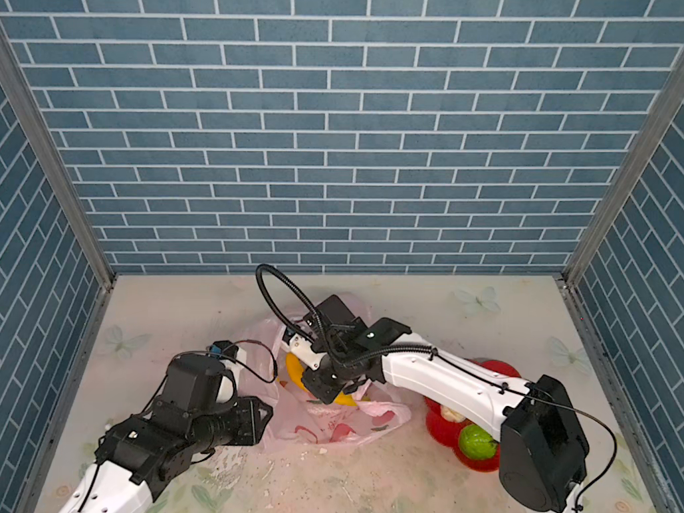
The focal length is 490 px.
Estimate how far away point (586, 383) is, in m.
1.049
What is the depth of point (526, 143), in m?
0.996
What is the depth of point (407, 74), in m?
0.888
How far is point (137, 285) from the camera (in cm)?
123.3
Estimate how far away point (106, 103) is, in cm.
92.9
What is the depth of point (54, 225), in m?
1.051
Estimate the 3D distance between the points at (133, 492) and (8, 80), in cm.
79.5
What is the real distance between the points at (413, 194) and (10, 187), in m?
0.797
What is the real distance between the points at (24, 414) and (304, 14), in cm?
88.2
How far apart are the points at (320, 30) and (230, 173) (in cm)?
34.0
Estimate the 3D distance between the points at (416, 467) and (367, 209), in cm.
56.8
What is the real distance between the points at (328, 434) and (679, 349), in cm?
67.1
